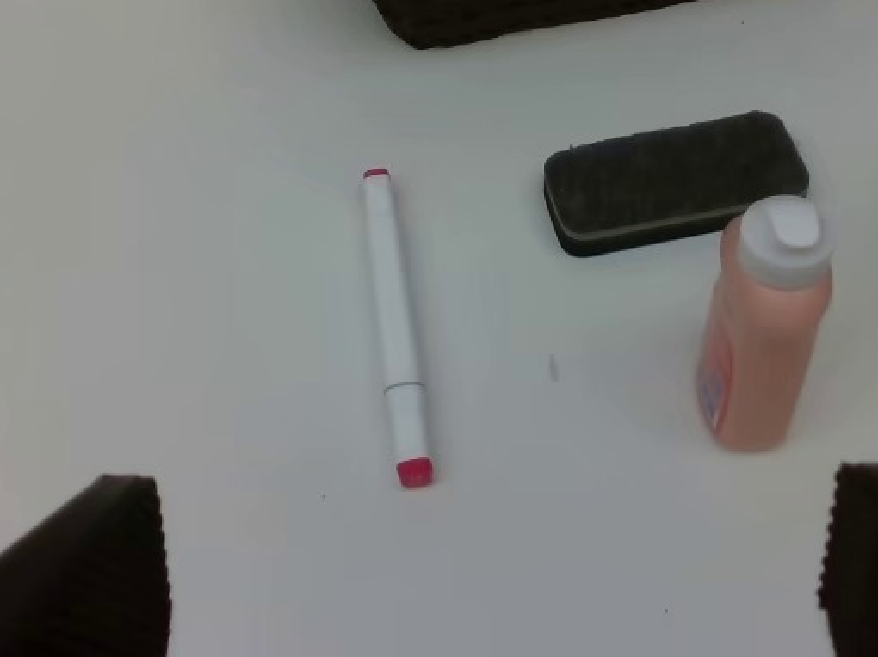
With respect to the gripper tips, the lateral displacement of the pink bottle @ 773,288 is 0.09m right.
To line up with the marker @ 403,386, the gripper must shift left.
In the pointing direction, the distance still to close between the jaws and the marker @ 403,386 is 0.25m.
